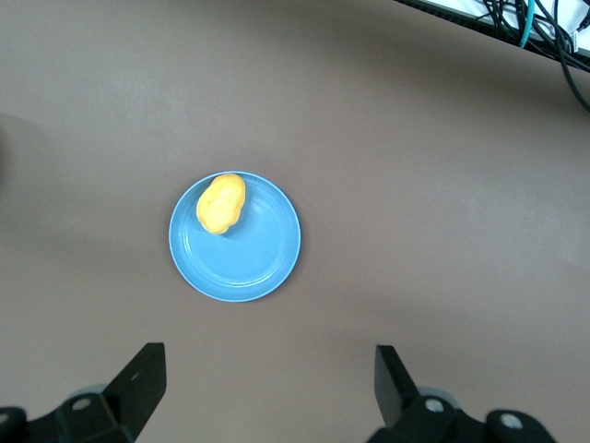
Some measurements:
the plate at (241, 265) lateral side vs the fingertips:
Left
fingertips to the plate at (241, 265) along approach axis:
386 millimeters
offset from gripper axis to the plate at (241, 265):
Left by 73 millimeters and down by 51 millimeters
